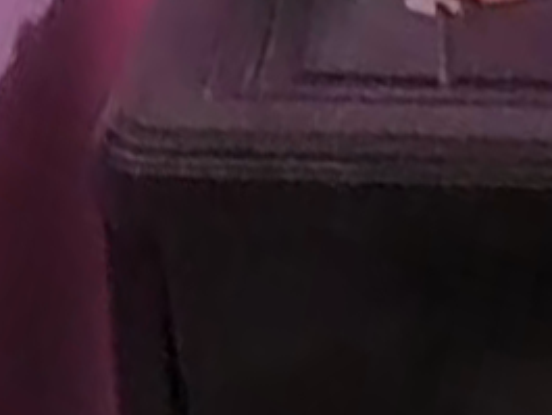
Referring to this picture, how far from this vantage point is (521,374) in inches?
25.75

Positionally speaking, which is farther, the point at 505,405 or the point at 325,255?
the point at 505,405

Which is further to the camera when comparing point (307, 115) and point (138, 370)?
point (138, 370)

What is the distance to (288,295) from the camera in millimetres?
627

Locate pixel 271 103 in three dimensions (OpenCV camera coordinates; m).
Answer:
(-0.002, -0.039, 0.597)

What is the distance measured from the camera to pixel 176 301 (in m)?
0.627

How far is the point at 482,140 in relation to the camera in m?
0.551

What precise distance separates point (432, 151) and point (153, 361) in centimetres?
16.2

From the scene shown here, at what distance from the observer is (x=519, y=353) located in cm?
64.2

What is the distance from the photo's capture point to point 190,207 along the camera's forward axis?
588mm

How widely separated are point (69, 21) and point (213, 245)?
0.297 m

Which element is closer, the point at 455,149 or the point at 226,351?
the point at 455,149

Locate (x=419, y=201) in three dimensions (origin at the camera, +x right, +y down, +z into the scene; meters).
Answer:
(0.051, -0.002, 0.569)

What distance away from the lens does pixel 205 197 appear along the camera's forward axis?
0.581 m

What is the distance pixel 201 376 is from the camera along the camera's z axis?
0.659 m

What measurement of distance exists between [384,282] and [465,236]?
49 millimetres

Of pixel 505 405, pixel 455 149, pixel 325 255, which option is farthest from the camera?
pixel 505 405

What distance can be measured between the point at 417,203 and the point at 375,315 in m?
0.079

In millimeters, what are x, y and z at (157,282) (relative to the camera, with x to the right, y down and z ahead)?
(-45, 29, 621)

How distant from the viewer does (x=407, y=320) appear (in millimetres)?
634

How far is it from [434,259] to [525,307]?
45 mm

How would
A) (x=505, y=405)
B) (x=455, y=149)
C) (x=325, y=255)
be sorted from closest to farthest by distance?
(x=455, y=149) < (x=325, y=255) < (x=505, y=405)

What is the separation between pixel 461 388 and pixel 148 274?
0.141 metres
